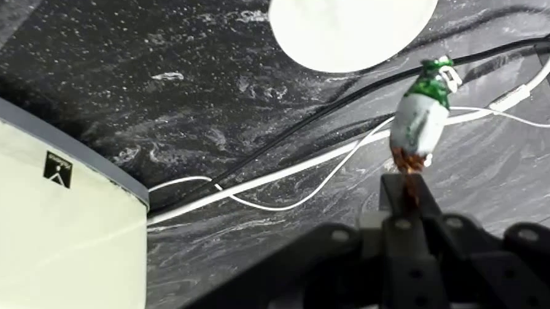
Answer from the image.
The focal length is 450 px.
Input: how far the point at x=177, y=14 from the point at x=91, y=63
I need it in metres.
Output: About 0.078m.
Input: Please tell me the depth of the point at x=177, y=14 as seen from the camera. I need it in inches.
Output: About 13.2in.
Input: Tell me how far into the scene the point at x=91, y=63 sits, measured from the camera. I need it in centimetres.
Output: About 35.6cm.
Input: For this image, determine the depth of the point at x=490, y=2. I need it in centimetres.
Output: About 39.1cm.
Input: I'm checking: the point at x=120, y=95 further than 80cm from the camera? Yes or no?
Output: No.
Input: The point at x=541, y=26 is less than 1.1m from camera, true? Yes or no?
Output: Yes.
